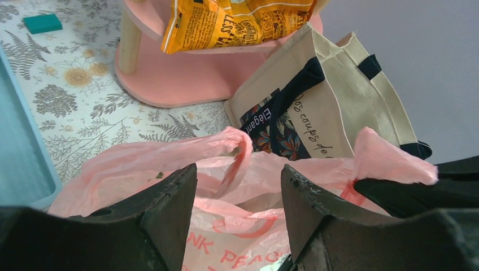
Operator: Which gripper side, right or left, should face the canvas tote for a sideways push, as the camera sees it?
Robot: right
Operator: Answer false or true: in the wrist camera view, the gripper is to the right of the canvas tote.
Robot: false
Operator: Which side border of the image, left or right, has less space between it and the blue basket at (30, 183)?
Robot: left
